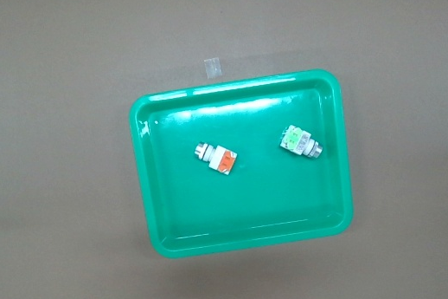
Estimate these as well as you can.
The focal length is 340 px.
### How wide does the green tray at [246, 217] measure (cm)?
Probably around 33.5cm.

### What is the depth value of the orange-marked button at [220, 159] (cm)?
Roughly 54.1cm from the viewpoint.

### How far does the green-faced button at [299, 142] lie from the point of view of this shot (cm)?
53.6cm.

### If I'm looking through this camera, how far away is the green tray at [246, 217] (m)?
0.575m.

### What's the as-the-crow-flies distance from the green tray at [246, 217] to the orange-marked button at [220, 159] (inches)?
The distance is about 4.4in.

